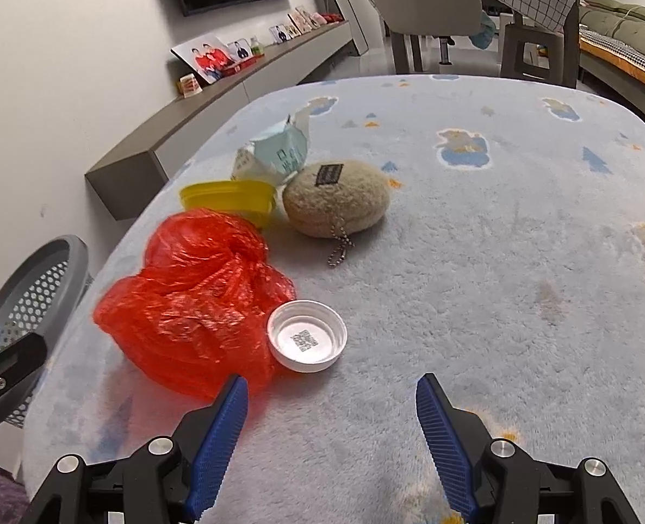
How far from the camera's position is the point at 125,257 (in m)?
0.294

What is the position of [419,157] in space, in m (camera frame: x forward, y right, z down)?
(0.295, 0.089, -0.100)

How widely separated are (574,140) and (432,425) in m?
0.375

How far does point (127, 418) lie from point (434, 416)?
0.182m

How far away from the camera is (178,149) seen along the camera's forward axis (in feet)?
2.716

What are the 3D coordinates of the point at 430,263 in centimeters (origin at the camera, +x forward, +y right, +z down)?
(20.3, 6.7, 0.0)

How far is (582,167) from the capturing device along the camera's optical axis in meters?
0.248

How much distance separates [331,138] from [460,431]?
13.29 inches

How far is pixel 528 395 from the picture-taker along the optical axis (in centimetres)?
13.0

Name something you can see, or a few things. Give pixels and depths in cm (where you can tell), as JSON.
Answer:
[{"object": "yellow lid", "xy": [230, 196], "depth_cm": 21.2}, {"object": "crumpled red plastic bag", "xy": [200, 304], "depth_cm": 14.5}, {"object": "beige plush keychain", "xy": [336, 198], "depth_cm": 21.0}, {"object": "white bottle cap", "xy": [307, 335], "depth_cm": 17.2}, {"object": "grey perforated bin", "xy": [39, 287]}, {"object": "pale wipes packet", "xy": [276, 154], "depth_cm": 20.8}]

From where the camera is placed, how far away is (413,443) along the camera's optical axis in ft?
0.427

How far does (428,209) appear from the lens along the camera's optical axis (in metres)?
0.240

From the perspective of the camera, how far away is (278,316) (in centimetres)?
17.0

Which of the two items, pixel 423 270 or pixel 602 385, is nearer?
pixel 602 385

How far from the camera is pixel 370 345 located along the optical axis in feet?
0.565

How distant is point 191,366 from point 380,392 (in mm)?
91

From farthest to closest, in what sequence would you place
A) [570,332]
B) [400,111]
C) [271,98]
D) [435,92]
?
[271,98]
[435,92]
[400,111]
[570,332]

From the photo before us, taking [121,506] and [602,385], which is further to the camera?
[602,385]
